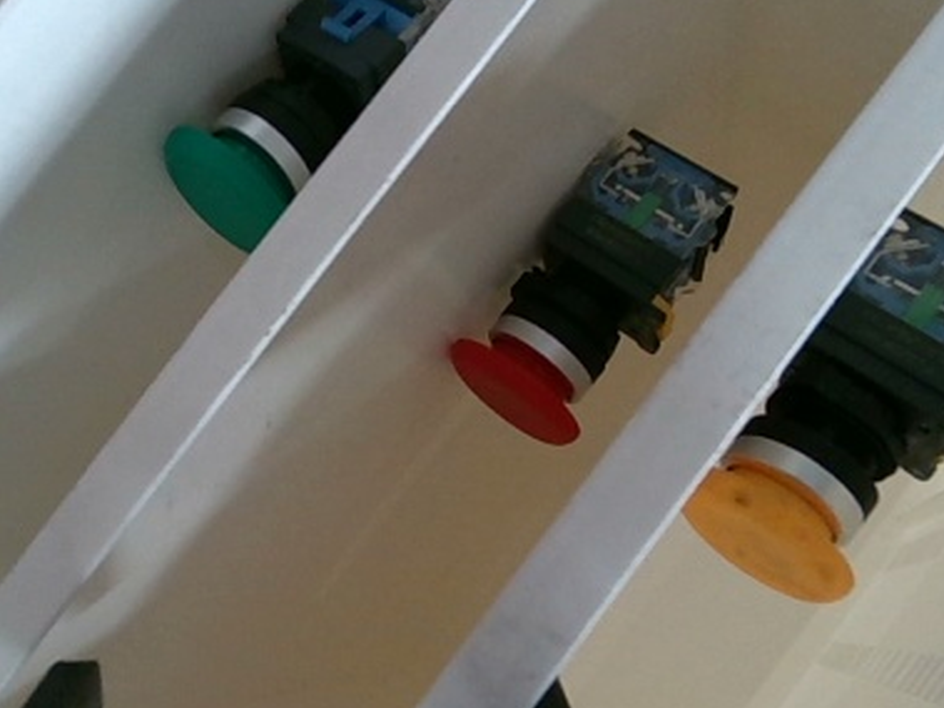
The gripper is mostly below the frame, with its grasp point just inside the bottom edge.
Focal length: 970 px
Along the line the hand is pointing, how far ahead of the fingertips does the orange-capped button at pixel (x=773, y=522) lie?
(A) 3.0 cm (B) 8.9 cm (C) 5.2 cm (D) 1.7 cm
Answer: (A) 3.0 cm
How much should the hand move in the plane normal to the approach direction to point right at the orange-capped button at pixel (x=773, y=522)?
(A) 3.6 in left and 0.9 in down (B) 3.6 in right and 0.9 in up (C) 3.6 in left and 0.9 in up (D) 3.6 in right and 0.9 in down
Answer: (B) 3.6 in right and 0.9 in up
